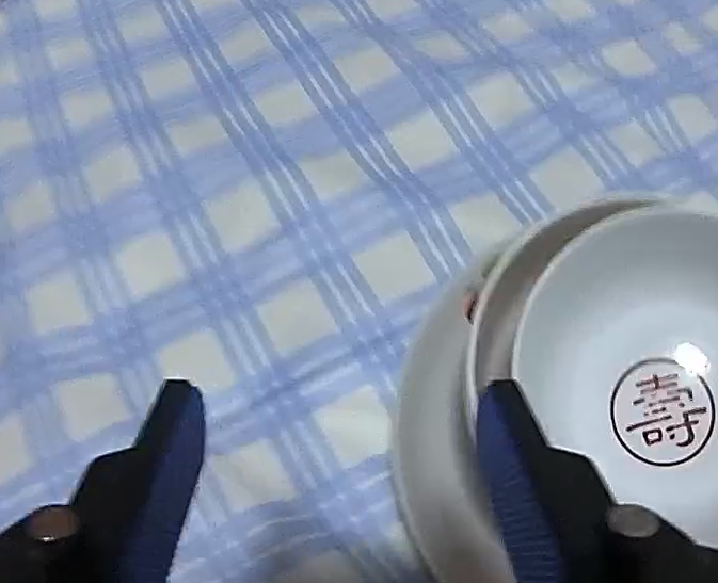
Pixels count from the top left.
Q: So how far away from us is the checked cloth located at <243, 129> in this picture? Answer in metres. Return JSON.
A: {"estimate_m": 0.338}
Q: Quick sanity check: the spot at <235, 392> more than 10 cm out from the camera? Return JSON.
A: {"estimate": true}
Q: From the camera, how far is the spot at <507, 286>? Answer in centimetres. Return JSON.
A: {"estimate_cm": 22.1}
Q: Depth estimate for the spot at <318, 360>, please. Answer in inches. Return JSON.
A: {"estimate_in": 11.3}
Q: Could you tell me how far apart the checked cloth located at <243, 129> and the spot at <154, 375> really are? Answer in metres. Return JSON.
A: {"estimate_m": 0.140}
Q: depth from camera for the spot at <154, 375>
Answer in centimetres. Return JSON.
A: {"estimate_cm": 28.1}
